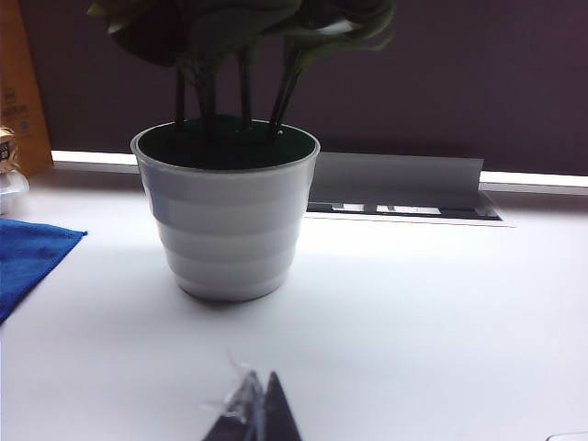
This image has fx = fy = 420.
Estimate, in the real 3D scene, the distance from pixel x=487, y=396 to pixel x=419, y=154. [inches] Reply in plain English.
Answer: The distance separating pixel x=487, y=396 and pixel x=419, y=154 is roughly 16.7 inches.
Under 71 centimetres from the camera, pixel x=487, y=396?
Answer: yes
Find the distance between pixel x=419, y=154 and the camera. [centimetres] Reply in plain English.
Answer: From the viewpoint of this photo, pixel x=419, y=154 is 65.0 centimetres away.
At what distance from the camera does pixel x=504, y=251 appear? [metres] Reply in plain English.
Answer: From where the picture was taken, pixel x=504, y=251 is about 0.482 metres away.
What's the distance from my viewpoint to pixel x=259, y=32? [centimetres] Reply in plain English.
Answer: The camera sees pixel x=259, y=32 at a depth of 26.0 centimetres.
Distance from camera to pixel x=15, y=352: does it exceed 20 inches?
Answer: no
